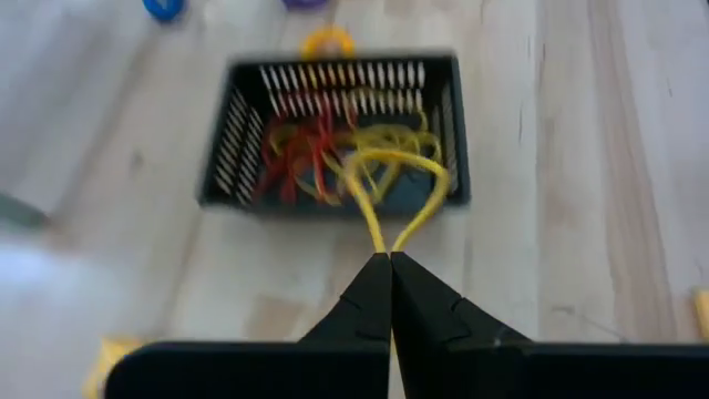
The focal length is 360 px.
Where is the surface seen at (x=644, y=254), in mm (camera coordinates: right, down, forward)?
(183, 33, 226)

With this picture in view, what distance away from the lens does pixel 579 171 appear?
253 millimetres

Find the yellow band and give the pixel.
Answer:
(393, 187)

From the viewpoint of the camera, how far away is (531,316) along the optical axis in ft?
0.714

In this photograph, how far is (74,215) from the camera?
0.270 meters

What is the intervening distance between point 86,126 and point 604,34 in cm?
44.8

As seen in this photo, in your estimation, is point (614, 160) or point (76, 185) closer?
point (614, 160)

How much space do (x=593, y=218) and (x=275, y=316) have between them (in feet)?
0.722

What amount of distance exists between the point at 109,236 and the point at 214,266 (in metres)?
0.087

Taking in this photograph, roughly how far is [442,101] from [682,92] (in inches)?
7.66

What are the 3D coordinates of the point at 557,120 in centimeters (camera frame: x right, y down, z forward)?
(15.3, -6.3, 27.1)

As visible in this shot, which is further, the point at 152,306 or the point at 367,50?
the point at 367,50

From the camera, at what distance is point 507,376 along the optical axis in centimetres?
4.1

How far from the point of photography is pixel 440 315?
67 mm

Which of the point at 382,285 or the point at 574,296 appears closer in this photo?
the point at 382,285

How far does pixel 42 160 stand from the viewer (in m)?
0.292

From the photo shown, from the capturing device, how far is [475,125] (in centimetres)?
27.5

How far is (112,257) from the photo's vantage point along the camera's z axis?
254 mm
